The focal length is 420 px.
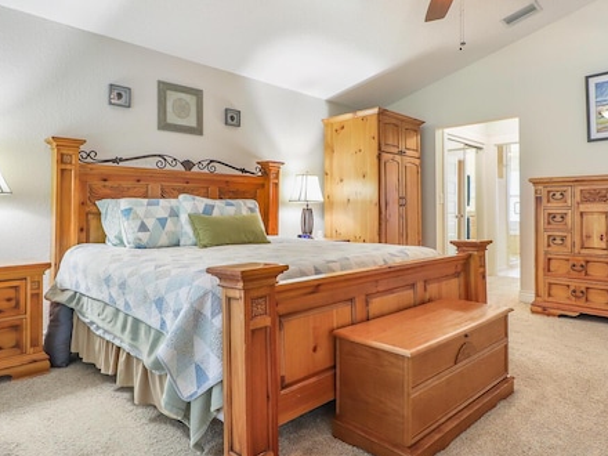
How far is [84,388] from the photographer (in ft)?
7.95

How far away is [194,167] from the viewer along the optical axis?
3.89 meters

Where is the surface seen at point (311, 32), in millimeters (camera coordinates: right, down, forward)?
(73, -1751, 3663)

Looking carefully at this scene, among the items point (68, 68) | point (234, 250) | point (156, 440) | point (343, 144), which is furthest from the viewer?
point (343, 144)

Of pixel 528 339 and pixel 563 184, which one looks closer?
pixel 528 339

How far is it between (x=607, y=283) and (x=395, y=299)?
253 centimetres

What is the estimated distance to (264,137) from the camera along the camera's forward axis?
14.6 feet

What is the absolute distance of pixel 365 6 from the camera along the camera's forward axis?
11.2ft

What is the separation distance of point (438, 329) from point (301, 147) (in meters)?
3.35

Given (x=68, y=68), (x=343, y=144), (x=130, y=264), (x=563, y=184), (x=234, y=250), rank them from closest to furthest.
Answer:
(x=130, y=264) < (x=234, y=250) < (x=68, y=68) < (x=563, y=184) < (x=343, y=144)

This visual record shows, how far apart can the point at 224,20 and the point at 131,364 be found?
103 inches

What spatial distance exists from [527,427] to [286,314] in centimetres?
120

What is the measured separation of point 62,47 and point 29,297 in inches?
71.8

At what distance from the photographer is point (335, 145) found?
4.91 m

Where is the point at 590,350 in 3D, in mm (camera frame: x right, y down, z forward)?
(2011, 852, 2900)

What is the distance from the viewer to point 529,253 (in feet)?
14.4

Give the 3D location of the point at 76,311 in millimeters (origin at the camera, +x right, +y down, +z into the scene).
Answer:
(-1433, 522, 2758)

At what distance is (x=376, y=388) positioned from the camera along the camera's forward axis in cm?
169

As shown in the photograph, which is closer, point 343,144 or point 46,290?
point 46,290

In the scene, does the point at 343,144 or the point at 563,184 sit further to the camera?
the point at 343,144

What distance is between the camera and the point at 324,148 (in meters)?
5.06

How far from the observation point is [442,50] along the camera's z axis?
429 cm

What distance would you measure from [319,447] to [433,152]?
417 centimetres
